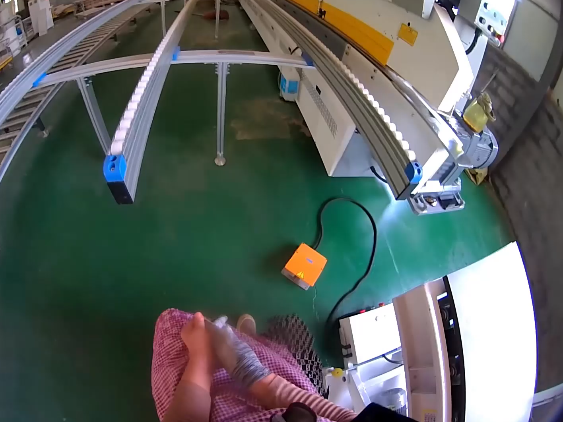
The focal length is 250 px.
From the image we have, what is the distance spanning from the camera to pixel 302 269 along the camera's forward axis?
4.047 ft

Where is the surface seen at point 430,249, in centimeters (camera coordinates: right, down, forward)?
(116.3, 30.5, 162.0)

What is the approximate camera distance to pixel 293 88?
68.62 inches

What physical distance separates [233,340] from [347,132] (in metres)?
1.221

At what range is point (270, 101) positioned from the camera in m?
2.141

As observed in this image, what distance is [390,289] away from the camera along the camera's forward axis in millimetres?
1372

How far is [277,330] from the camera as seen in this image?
2.263ft

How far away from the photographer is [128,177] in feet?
1.466

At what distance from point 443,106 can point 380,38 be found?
0.504 m

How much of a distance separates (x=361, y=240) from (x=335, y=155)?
57.4cm

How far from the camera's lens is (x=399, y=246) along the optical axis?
5.242 feet

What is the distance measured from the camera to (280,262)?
139.4 centimetres

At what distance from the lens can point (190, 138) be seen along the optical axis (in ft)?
4.798

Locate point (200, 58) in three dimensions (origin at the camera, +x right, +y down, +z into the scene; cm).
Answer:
(-37.0, -74.3, 97.1)

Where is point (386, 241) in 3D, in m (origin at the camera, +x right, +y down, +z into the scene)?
(0.740, 0.217, 1.601)

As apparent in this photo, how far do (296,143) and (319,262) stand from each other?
1.018 metres

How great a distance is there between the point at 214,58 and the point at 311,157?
1.097m
